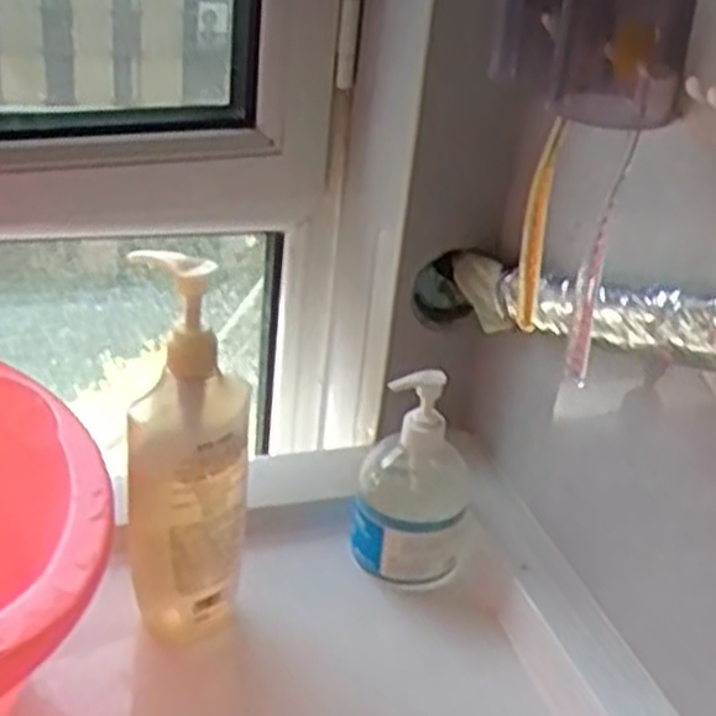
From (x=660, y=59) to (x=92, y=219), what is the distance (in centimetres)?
54.5

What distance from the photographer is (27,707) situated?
601mm

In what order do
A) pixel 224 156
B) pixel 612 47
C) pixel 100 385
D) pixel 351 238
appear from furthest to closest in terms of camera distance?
pixel 100 385 → pixel 351 238 → pixel 224 156 → pixel 612 47

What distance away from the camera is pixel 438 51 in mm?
687

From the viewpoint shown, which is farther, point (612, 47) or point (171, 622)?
point (171, 622)

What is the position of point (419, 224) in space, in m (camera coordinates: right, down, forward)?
(0.048, -0.104, 0.763)

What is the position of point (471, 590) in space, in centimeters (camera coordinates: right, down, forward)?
(8.8, 17.9, 75.9)

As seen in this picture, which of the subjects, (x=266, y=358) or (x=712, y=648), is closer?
(x=712, y=648)

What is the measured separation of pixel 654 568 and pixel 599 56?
1.458ft

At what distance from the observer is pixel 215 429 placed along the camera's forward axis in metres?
0.616

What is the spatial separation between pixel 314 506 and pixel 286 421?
0.723 ft

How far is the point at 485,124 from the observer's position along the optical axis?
725 mm

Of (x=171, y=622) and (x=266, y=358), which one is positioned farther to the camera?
(x=266, y=358)

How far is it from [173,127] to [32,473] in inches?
12.80

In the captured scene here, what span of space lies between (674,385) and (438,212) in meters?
0.232

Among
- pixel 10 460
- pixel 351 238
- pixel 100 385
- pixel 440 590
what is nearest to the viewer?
pixel 10 460

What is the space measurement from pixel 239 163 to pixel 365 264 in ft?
0.542

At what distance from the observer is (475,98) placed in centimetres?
70.6

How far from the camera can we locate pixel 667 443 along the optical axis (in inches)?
30.80

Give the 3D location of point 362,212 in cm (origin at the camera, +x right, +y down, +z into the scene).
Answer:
(0.5, -13.5, 90.6)

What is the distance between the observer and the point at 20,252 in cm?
85.0

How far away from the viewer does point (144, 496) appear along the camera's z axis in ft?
2.024

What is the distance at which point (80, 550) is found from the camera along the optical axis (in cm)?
51.8
